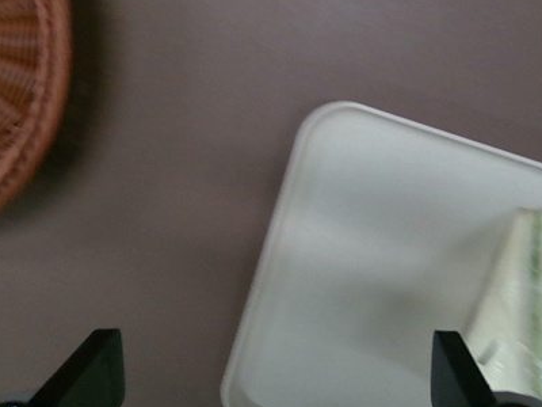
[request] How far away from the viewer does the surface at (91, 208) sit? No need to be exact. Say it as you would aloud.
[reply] four hundred fourteen millimetres
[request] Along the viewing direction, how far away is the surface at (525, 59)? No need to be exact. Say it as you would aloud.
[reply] three hundred twenty-five millimetres
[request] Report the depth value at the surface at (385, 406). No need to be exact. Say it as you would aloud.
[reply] four hundred one millimetres
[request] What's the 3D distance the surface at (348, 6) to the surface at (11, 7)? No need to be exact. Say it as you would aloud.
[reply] two hundred thirty-five millimetres
